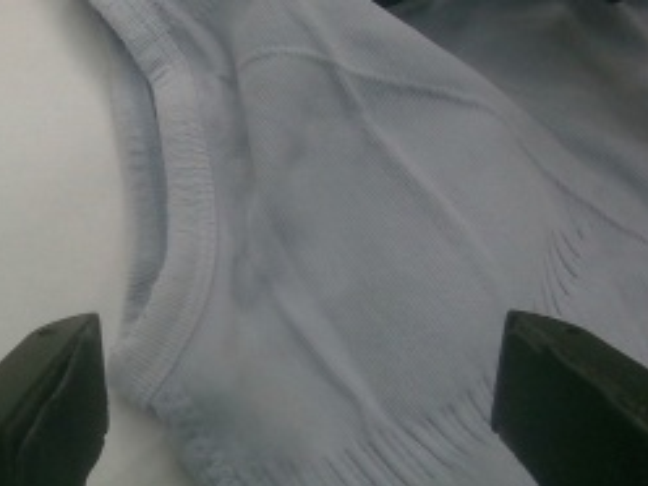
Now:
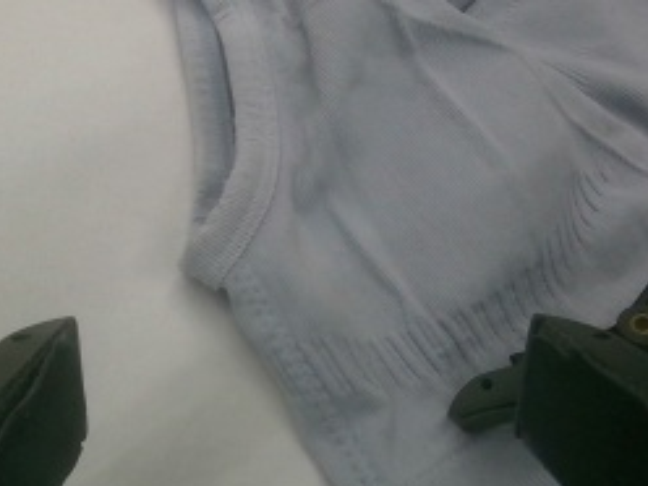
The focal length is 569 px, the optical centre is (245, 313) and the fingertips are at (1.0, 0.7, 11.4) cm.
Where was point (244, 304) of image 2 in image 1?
[175, 427]
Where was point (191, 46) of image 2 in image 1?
[125, 117]
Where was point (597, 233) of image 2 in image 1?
[576, 304]
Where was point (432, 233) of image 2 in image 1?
[390, 326]
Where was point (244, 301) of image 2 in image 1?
[175, 424]
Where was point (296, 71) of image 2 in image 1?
[235, 143]
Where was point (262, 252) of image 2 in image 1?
[195, 365]
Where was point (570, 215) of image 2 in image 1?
[548, 284]
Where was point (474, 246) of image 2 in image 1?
[438, 339]
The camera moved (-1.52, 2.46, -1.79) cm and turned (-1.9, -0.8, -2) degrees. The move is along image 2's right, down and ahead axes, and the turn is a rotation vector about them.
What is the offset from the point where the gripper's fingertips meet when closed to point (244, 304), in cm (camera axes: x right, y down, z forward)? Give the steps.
Match in image 1: (175, 427)
Lens distortion: small
Corrected for the turn = (175, 427) rotated by (1.9, 0.8, 2) degrees = (180, 405)
Disparity in y = 405 - 304 = 101 px
Pixels from centre = 405 - 313 = 92 px
Depth = (focal length × move down - pixels from centre × move ahead) / disparity = (569 × 2.46 - 92 × (-1.79)) / 101 = (1399.74 - (-164.68)) / 101 = 1564.42 / 101 = 15.5 cm
Right of the camera = (x - centre x) × depth / focal length = (244 - 245) × 15.5 / 569 = 0.0 cm
Down from the camera = (y - centre y) × depth / focal length = (304 - 313) × 15.5 / 569 = -0.2 cm
Offset = (right, down, depth) - fingertips = (0.0, -0.2, 15.5) - (1.0, 0.7, 11.4) = (-1.0, -0.9, 4.1) cm
Between the fingers? no
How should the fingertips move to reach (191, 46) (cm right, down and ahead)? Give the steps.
Match in image 1: (125, 117)
Lens distortion: small
Corrected for the turn = (125, 117) rotated by (1.9, 0.8, 2) degrees = (139, 92)
Disparity in x = 139 - 191 = -52 px
Pixels from centre = 139 - 245 = -106 px
Depth = (focal length × move right - pixels from centre × move ahead) / disparity = (569 × (-1.52) - (-106) × (-1.79)) / (-52) = (-864.88 - 189.74) / (-52) = -1054.62 / (-52) = 20.3 cm
Right of the camera = (x - centre x) × depth / focal length = (191 - 245) × 20.3 / 569 = -1.9 cm
Down from the camera = (y - centre y) × depth / focal length = (46 - 313) × 20.3 / 569 = -9.5 cm
Offset = (right, down, depth) - fingertips = (-1.9, -9.5, 20.3) - (1.0, 0.7, 11.4) = (-2.9, -10.2, 8.9) cm
Between the fingers? no
